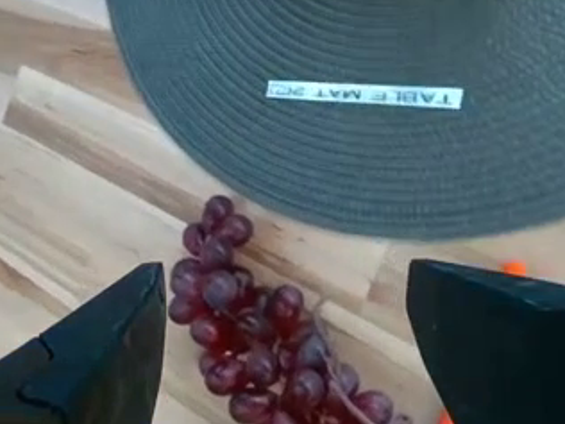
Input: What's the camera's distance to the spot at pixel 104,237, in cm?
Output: Depth: 35.6cm.
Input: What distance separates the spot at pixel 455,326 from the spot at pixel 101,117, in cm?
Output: 31.2cm or so.
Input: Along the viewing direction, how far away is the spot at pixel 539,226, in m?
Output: 0.258m from the camera.
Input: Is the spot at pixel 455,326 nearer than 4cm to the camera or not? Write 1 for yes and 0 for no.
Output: 0
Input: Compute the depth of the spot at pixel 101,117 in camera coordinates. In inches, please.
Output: Looks like 14.0in.
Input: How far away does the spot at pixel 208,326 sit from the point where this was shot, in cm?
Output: Estimated at 28.4cm.
